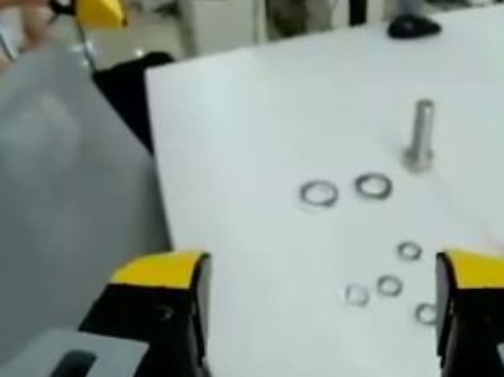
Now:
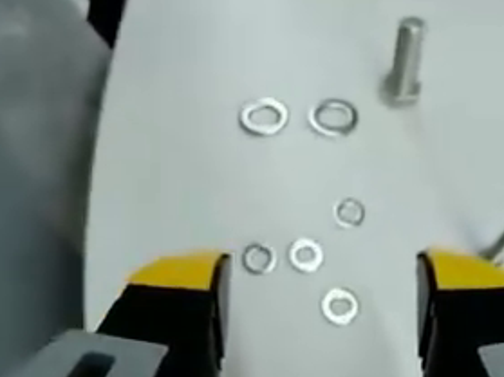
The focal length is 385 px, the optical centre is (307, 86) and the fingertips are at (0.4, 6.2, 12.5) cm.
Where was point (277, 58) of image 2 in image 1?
[310, 147]
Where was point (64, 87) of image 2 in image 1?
[118, 193]
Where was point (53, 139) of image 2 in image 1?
[118, 241]
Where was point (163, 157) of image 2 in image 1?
[240, 237]
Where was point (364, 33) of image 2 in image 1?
[373, 117]
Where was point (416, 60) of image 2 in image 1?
[429, 133]
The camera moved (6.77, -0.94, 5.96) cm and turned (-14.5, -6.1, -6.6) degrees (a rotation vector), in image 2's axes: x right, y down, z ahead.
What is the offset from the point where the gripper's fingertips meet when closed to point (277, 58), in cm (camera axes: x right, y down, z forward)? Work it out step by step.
Same point in image 1: (310, 147)
Lens distortion: small
Corrected for the turn = (310, 147) rotated by (14.5, 6.1, 6.6) degrees = (350, 51)
Parallax in x = 350 - 277 = 73 px
Pixels from centre = 350 - 307 = 43 px
Depth = (focal length * move right - pixels from centre * move ahead) / parallax = (385 * 6.77 - 43 * 5.96) / 73 = (2606.45 - 256.28) / 73 = 2350.17 / 73 = 32.2 cm
Right of the camera = (x - centre x) * depth / focal length = (277 - 307) * 32.2 / 385 = -2.5 cm
Down from the camera = (y - centre y) * depth / focal length = (58 - 86) * 32.2 / 385 = -2.3 cm
Offset = (right, down, depth) - fingertips = (-2.5, -2.3, 32.2) - (0.4, 6.2, 12.5) = (-2.9, -8.5, 19.7) cm
Between the fingers? no
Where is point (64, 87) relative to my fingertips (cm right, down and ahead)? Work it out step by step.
Same point in image 1: (118, 193)
Lens distortion: too large to triangulate
Depth ~ 27.2 cm
Right of the camera ~ -20.1 cm
Down from the camera ~ 0.1 cm
Offset = (right, down, depth) - fingertips = (-20.1, 0.1, 27.2) - (0.4, 6.2, 12.5) = (-20.5, -6.1, 14.7) cm
Between the fingers? no
